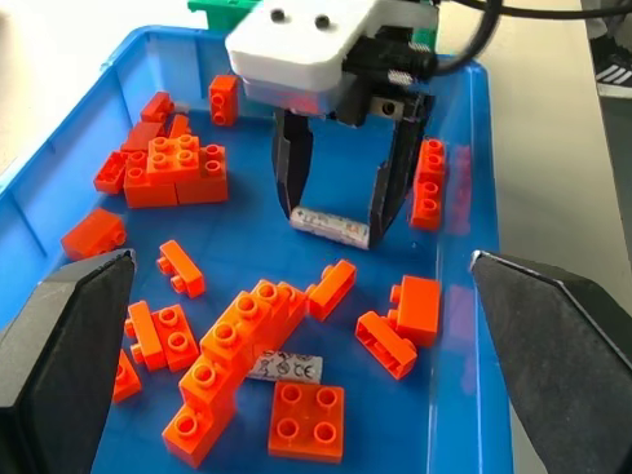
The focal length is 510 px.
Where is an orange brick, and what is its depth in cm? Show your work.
Position in the image: (308, 411)
Endpoints: (304, 459), (312, 384)
Span in pixels = √((312 − 304)² + (459 − 384)²) = 75 px
True span ≈ 3.1 cm
Depth = focal length × true span ÷ span in pixels = 510 × 3.1 ÷ 75 = 21.1 cm
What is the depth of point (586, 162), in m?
0.334
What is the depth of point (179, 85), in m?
0.368
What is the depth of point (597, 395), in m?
0.065
